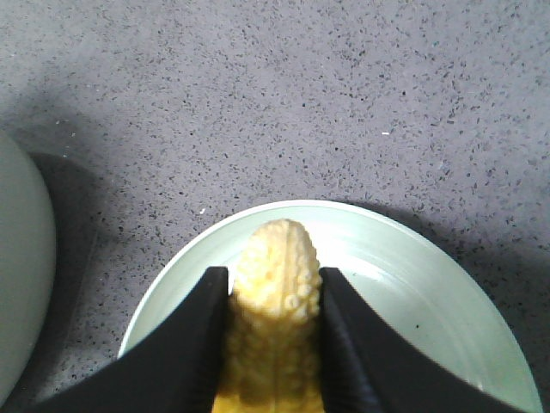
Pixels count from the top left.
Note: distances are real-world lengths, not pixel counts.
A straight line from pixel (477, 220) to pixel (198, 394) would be 17.9 centimeters long.
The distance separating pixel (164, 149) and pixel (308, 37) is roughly 12.4 centimeters.
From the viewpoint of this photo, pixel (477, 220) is 21.0 centimeters away.
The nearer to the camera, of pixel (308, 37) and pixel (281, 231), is pixel (281, 231).
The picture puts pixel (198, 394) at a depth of 7.3 centimeters.
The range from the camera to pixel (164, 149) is 29.8 centimeters.
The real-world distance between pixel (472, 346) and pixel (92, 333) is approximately 22.1 centimeters.
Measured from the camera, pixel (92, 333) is 27.2 centimeters away.
